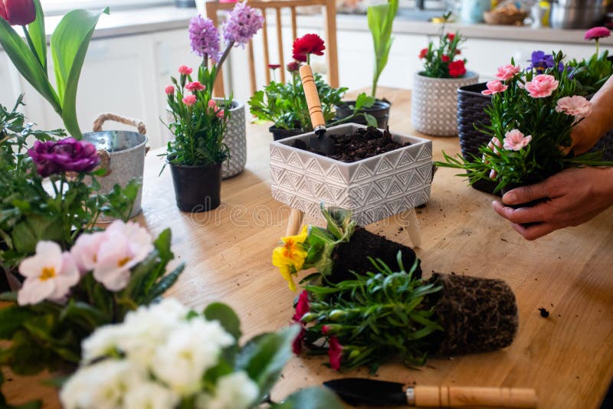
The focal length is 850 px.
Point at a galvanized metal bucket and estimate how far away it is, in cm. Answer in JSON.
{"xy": [119, 155], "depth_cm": 123.7}
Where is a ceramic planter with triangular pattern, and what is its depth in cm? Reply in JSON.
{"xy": [353, 178], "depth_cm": 109.0}
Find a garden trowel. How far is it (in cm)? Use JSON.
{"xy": [315, 112], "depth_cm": 121.2}
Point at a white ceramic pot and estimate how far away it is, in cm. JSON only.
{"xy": [437, 103], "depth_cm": 160.5}
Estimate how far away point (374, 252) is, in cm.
104.1
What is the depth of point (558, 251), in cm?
120.0
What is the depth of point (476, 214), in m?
1.308
